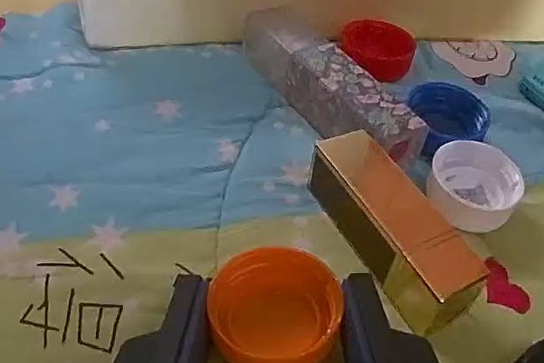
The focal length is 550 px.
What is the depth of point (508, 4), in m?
0.232
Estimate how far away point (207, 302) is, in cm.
11.3
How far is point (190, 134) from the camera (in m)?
0.175
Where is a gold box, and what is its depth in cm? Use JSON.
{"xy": [424, 264], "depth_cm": 12.7}
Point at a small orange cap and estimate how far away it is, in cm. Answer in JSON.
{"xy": [275, 304], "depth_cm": 12.1}
